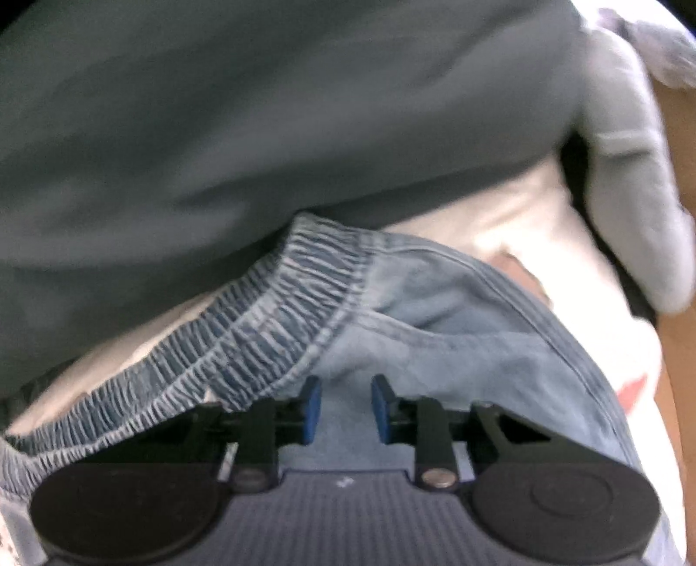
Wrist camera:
[request] camera to the spot at pixel [439, 210] distance pls
[1] 2.4 centimetres
[2] 19.8 centimetres
[3] 4.9 centimetres
[4] 9.8 centimetres
[reply] [2] 19.8 centimetres
[request] camera to the spot at pixel [458, 86] distance pls
[1] 11.1 centimetres
[2] 5.9 centimetres
[3] 1.7 centimetres
[4] 3.1 centimetres
[reply] [1] 11.1 centimetres
[request] camera to the spot at pixel [447, 425] distance pls
[1] 4.4 centimetres
[2] 8.2 centimetres
[reply] [2] 8.2 centimetres
[request] camera to the spot at pixel [375, 102] distance pls
[1] 3.0 centimetres
[2] 5.7 centimetres
[3] 10.6 centimetres
[reply] [3] 10.6 centimetres
[request] camera to the spot at pixel [512, 92] distance pls
[1] 1.4 centimetres
[2] 12.0 centimetres
[3] 5.9 centimetres
[4] 2.9 centimetres
[reply] [2] 12.0 centimetres
[request] camera to the spot at pixel [314, 114] distance pls
[1] 5.0 centimetres
[2] 10.9 centimetres
[reply] [2] 10.9 centimetres
[request] How far does the spot at pixel [458, 86] sit from the spot at pixel [447, 425]?
[1] 13.2 centimetres
[2] 22.6 centimetres
[reply] [1] 13.2 centimetres
[request] How far away from the viewer does the spot at pixel [334, 39] sit?
[1] 4.5 centimetres
[2] 8.2 centimetres
[reply] [2] 8.2 centimetres
